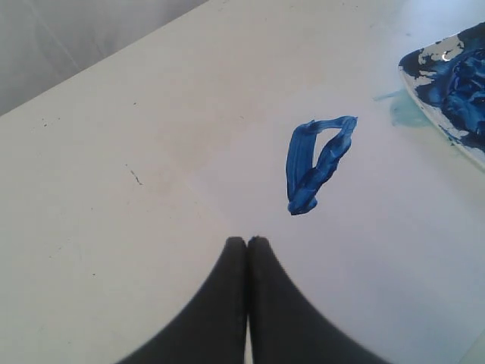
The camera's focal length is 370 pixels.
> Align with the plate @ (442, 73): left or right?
Right, no doubt.
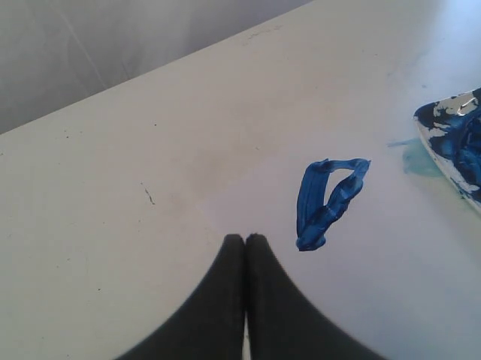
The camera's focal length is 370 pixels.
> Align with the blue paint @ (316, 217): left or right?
Right, no doubt.
